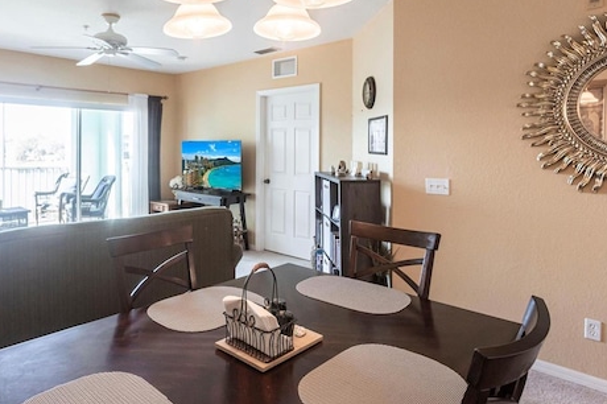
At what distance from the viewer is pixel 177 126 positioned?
6460 millimetres

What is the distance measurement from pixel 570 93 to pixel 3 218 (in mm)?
6210

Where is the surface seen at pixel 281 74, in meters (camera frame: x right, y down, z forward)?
(-0.28, -1.61, 4.99)

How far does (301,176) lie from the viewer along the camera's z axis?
5050 mm

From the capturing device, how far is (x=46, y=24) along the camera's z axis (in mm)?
3678

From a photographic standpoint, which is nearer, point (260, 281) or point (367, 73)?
point (260, 281)

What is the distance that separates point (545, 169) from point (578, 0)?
999 mm

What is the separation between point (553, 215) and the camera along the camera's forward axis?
2.61 m

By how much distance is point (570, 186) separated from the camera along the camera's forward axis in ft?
8.35

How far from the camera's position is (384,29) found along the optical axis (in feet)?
10.9

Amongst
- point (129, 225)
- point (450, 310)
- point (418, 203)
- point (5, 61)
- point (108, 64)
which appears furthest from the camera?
point (108, 64)

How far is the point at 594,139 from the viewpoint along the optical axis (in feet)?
7.86

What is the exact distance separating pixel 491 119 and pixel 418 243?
1369mm

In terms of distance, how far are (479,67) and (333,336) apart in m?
2.24

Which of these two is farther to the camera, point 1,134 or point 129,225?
point 1,134

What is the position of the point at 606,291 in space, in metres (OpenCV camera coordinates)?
(1.75, 0.51, 2.49)

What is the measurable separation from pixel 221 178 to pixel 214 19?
3.93 metres

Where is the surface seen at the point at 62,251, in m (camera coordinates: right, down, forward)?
(-1.37, 0.28, 2.23)

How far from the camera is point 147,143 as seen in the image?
5.99 m

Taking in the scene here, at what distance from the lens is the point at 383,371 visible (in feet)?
3.71

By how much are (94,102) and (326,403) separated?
5.71 meters

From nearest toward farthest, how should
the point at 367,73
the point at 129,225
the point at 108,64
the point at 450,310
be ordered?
the point at 450,310 → the point at 129,225 → the point at 367,73 → the point at 108,64

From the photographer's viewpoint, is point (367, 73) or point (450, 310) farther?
point (367, 73)
